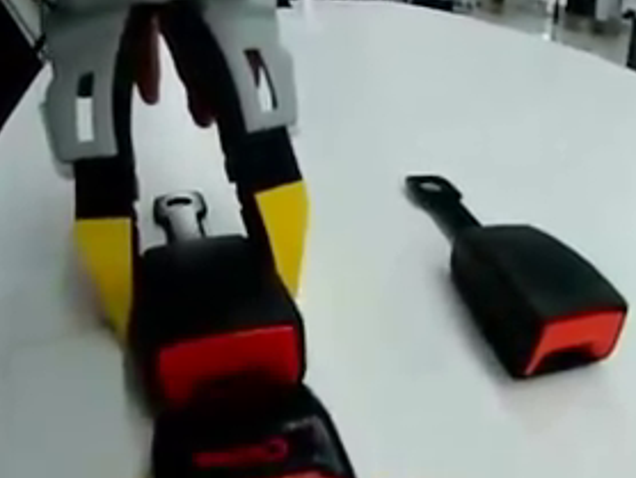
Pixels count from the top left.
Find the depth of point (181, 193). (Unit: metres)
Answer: 0.262m
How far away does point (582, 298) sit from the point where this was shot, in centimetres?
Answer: 15.6cm
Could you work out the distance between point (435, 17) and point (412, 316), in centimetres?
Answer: 124.1cm
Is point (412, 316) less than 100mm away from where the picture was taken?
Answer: no
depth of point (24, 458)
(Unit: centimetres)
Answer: 12.1cm
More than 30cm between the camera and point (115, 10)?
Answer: no
